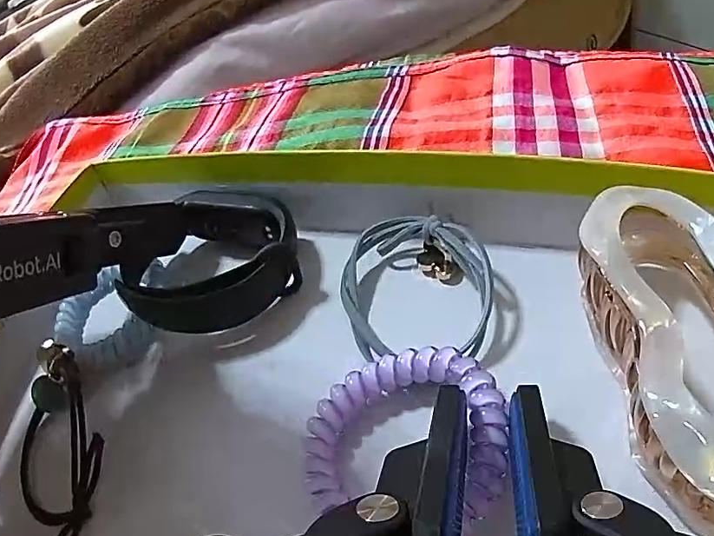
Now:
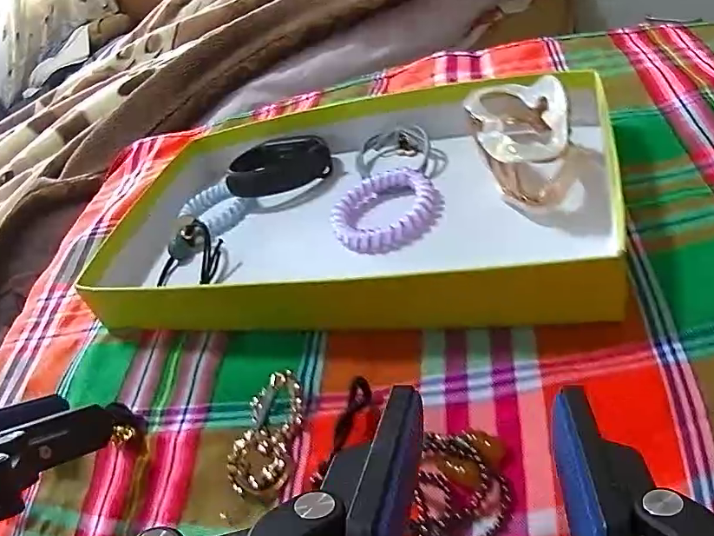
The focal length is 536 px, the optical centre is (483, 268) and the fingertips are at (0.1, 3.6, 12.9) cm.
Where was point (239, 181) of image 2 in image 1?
[138, 301]
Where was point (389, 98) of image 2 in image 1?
[416, 150]
